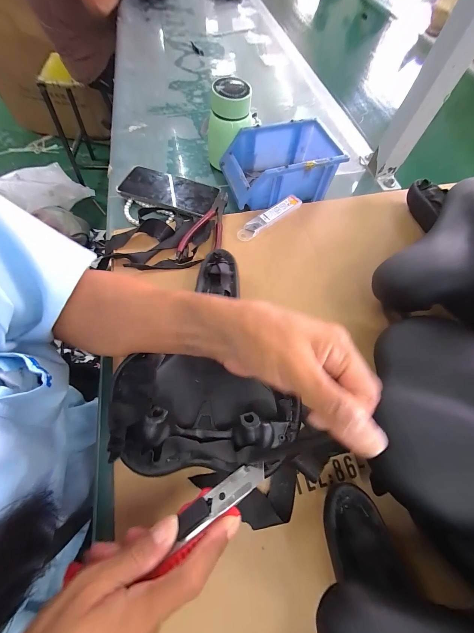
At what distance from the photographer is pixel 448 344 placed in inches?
8.56

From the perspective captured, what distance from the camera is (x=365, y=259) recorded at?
37.8 cm

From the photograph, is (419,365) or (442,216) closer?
(419,365)

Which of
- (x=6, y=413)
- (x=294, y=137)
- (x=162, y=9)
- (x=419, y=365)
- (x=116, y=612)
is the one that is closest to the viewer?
(x=116, y=612)

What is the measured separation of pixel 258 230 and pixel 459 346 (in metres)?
0.274

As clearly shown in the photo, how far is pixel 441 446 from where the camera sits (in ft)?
0.594

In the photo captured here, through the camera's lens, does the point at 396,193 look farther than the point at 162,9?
No

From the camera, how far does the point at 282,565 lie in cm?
21.4

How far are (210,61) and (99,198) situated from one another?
1143 mm

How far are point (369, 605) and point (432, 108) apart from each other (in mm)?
585

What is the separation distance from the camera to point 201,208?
0.387 meters

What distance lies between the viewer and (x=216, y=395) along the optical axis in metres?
0.240

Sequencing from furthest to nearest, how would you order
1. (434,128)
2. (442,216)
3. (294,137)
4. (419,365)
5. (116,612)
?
(434,128) → (294,137) → (442,216) → (419,365) → (116,612)

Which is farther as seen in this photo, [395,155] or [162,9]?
[162,9]

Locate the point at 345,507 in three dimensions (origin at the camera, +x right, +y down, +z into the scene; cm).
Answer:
(9.3, 16.1, 20.9)

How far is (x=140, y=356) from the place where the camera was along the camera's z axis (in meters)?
0.228

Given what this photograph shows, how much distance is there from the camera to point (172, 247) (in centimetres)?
34.6

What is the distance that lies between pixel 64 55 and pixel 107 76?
0.630 ft

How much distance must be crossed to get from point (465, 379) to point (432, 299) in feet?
0.276

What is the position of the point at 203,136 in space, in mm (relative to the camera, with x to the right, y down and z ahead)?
(-73, -386, 493)

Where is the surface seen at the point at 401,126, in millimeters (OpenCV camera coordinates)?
(276, -321, 389)

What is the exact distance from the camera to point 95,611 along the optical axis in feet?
0.466

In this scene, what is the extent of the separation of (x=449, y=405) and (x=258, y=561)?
209mm
